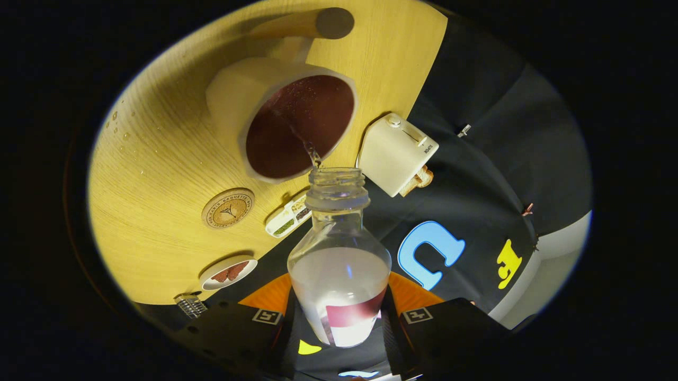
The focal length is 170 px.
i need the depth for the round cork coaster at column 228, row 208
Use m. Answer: Its depth is about 0.217 meters.
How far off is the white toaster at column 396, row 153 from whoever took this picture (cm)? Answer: About 36.8 centimeters.
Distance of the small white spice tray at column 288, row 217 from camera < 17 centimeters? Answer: No
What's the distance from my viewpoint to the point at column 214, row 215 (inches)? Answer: About 7.8 inches from the camera.
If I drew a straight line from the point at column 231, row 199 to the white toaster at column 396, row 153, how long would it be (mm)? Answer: Roughly 341 millimeters in a straight line.
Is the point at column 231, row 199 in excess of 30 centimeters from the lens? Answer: No
